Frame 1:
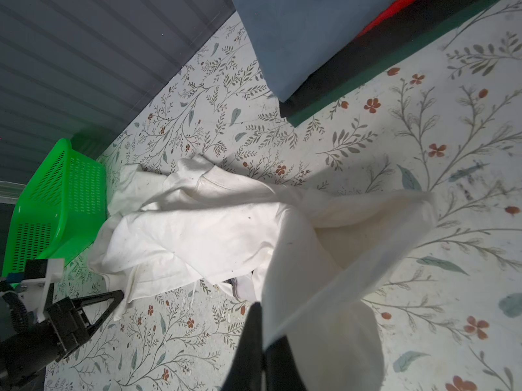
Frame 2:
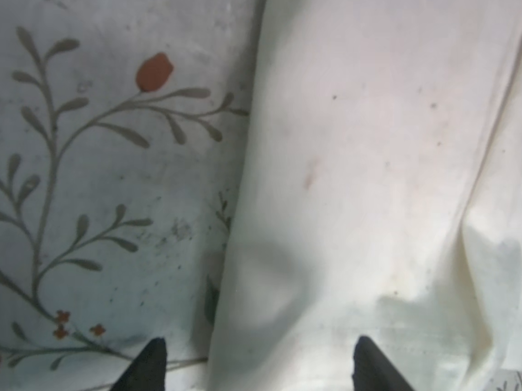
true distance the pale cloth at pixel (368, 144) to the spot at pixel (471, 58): 5.2 centimeters.
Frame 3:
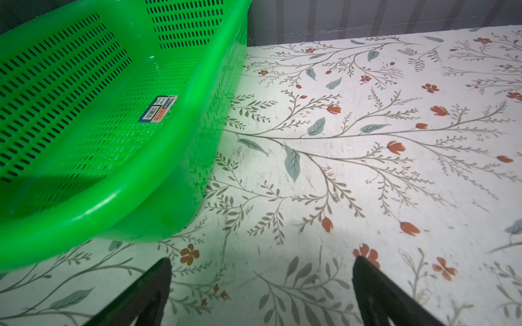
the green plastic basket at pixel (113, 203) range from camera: 7.1 centimeters.
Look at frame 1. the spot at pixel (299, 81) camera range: 23.0 centimeters.
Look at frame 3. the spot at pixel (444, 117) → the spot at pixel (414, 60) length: 11.3 centimeters.
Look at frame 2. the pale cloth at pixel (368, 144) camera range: 10.1 centimeters.
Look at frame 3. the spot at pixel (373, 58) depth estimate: 26.9 centimeters.
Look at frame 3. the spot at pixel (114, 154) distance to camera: 20.5 centimeters.
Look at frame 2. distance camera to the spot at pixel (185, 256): 10.2 centimeters.
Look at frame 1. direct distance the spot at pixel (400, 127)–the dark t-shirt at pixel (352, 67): 7.7 centimeters.
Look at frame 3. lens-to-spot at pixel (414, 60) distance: 25.3 centimeters.
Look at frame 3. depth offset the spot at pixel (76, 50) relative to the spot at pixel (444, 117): 3.9 centimeters.
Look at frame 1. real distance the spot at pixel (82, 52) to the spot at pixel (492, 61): 63.3 centimeters.
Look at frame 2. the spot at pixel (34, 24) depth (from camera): 7.4 centimeters.
